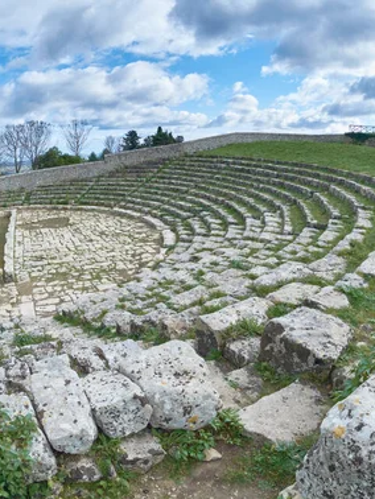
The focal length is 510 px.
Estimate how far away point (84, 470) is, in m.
3.59
